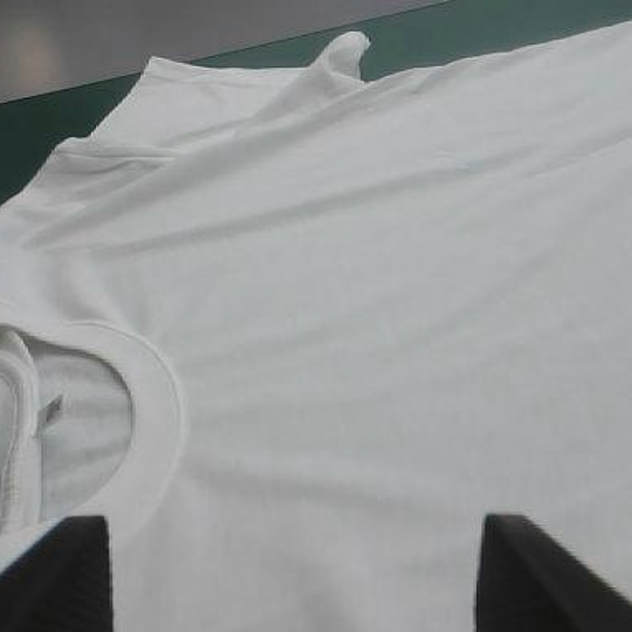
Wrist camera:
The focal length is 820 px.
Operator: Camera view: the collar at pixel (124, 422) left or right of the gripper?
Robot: left
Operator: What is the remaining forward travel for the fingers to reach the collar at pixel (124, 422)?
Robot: 20.7 centimetres
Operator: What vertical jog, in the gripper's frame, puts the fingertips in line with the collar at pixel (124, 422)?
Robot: down 7.4 centimetres
